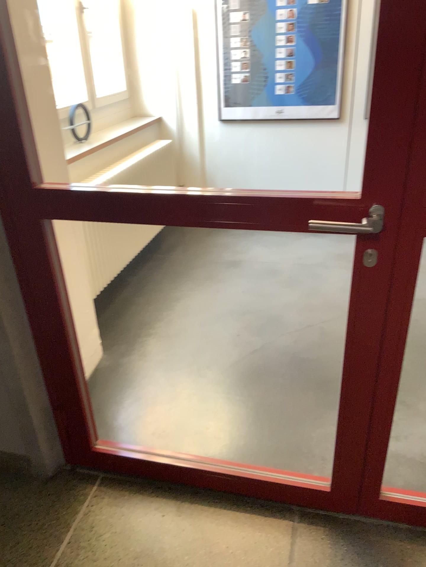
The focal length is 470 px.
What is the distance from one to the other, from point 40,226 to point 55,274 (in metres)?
0.16

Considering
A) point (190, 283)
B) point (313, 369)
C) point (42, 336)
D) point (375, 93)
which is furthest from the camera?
point (190, 283)

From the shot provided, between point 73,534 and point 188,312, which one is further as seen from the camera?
point 188,312

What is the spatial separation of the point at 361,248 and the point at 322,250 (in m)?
2.37

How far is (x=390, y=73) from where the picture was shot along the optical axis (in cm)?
97

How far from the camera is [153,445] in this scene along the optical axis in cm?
187

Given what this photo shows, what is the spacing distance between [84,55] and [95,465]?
3.06 m

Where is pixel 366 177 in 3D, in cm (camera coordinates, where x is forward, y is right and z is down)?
(109, 35, -24)

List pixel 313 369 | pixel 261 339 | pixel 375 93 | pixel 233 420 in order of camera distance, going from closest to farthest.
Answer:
pixel 375 93
pixel 233 420
pixel 313 369
pixel 261 339

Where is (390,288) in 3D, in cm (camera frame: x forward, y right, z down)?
(119, 44, 2)

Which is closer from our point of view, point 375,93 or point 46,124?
point 375,93

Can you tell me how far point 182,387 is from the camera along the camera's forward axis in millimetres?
2230

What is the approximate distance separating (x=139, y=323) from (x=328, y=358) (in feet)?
3.54

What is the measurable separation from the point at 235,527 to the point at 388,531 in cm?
50

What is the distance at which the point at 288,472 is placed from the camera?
1.68 meters

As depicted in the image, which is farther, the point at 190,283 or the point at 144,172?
the point at 144,172

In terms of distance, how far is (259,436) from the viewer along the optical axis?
1931 millimetres

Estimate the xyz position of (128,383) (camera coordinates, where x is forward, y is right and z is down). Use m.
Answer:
(2.26, -0.41, 0.48)

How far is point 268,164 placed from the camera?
12.6 ft

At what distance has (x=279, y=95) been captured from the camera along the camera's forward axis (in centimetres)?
354

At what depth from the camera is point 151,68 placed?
12.1ft

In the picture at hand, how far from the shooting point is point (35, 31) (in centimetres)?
182

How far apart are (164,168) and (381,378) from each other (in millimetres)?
2748
